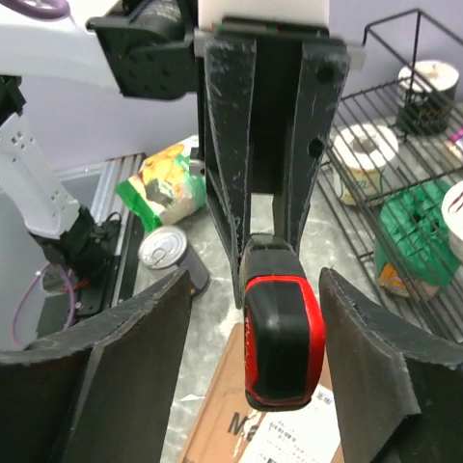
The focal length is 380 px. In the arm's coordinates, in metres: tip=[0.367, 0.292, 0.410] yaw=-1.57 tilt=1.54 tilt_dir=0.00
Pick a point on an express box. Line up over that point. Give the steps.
Express box: at (232, 428)
Where the gripper would land: (312, 427)
Offset right in the picture: about -0.083 m
Offset up in the picture: about 0.002 m
Picture right, in the arm's axes = (cos(yaw), sin(yaw)) = (cos(-1.57), sin(-1.57)) = (0.001, -1.000)
Picture up, in the arm's axes = (-sin(yaw), cos(yaw)) = (1.000, 0.001)
Move = offset right * picture right + offset up * picture up = -0.083 * (0.001, -1.000) + 0.002 * (1.000, 0.001) = (0.002, 0.083) m
New position = tip + move = (0.367, 0.292) + (0.002, 0.083) = (0.369, 0.375) m
Distance to move = sqrt(0.002^2 + 0.083^2) = 0.083 m
Lined up to begin with (within 0.02 m)? 0.083 >= 0.02, so no
